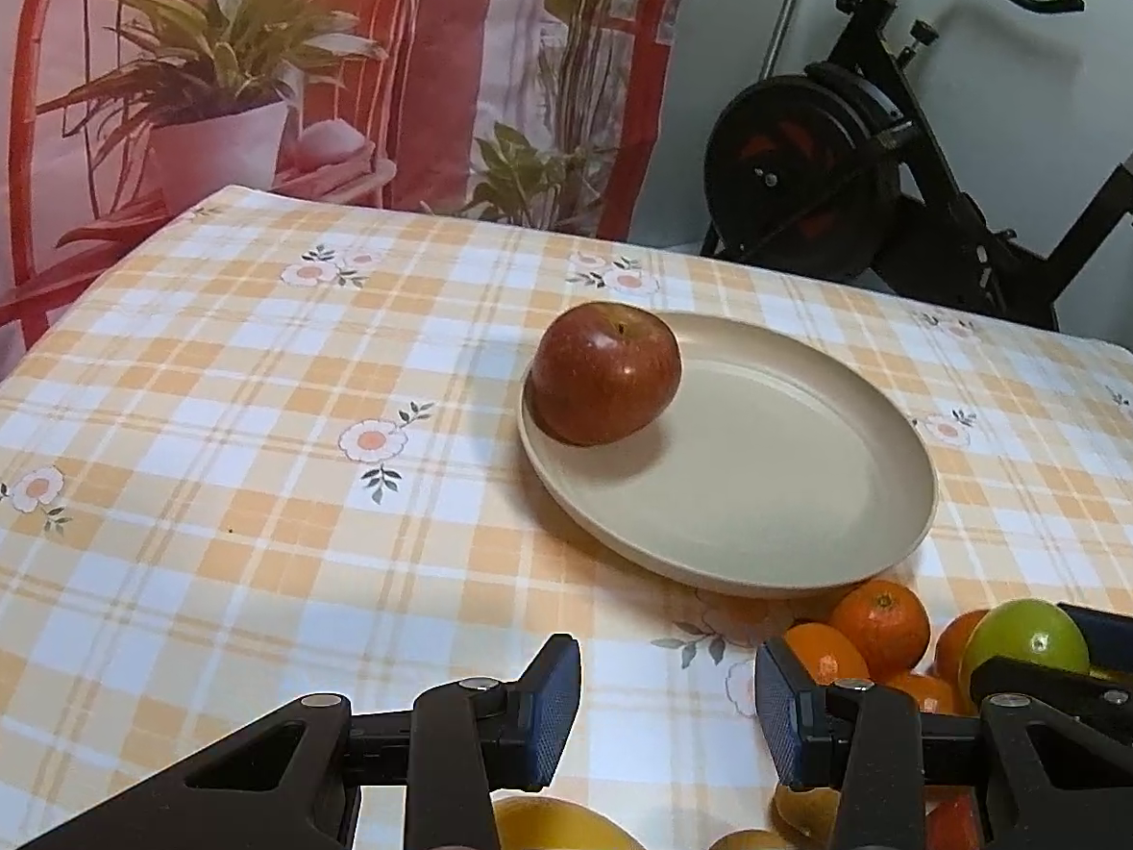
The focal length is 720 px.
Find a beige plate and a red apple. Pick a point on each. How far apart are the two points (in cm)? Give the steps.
Beige plate: pixel (776, 476), depth ≈ 33.8 cm
Red apple: pixel (606, 367), depth ≈ 29.1 cm
Gap in the image plane ≈ 8.8 cm
Depth gap = 33.8 - 29.1 = 4.7 cm
Total distance = sqrt(gap in the image plane^2 + depth gap^2) = sqrt(8.8^2 + 4.7^2) = 10.0 cm
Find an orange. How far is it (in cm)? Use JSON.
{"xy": [883, 619], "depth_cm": 24.9}
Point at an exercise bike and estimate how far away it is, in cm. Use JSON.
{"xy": [809, 155], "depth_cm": 132.1}
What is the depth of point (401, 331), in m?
0.374
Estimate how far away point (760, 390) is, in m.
0.384
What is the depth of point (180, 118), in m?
0.441
